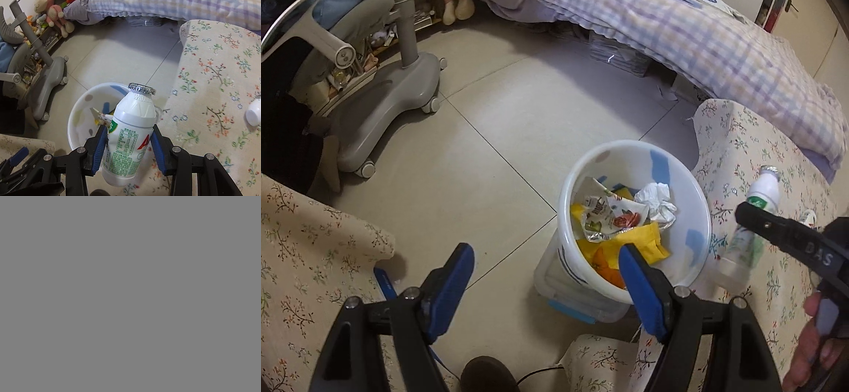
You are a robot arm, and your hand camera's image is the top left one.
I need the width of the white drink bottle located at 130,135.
Something like 38 mm.
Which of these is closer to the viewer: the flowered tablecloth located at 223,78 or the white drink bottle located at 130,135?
The white drink bottle is the nearer one.
